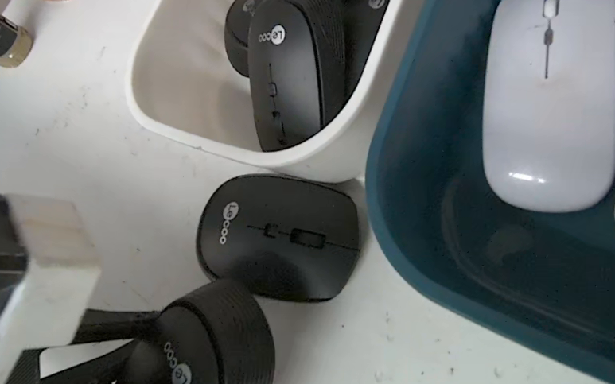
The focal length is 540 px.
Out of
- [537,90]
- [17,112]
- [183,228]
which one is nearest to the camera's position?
[537,90]

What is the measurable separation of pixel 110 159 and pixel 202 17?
12.3cm

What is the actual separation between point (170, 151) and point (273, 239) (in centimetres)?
13.3

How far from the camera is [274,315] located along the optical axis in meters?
0.29

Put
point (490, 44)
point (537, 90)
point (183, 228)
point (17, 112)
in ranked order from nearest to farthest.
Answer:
point (537, 90)
point (490, 44)
point (183, 228)
point (17, 112)

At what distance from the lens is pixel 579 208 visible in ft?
0.72

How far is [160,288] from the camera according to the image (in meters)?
0.34

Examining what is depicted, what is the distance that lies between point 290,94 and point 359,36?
0.05m

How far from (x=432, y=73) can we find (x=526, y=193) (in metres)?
0.06

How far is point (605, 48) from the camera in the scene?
219mm

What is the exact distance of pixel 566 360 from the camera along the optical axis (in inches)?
6.32

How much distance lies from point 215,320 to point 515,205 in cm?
13.6

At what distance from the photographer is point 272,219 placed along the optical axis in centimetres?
27.4

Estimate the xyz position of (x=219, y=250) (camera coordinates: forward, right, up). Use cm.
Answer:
(28.4, -4.3, -2.5)

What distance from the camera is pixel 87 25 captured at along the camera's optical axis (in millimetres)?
472

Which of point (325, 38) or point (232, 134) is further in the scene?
point (232, 134)

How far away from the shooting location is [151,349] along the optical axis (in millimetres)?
243

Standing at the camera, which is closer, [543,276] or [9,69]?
[543,276]

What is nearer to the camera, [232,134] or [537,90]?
[537,90]

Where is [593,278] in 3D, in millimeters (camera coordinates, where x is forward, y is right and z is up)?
(216, 118, -32)

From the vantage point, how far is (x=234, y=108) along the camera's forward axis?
34.9 cm

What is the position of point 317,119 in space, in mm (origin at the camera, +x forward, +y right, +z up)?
(268, 6, 35)

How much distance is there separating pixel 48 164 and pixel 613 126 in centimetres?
39.2
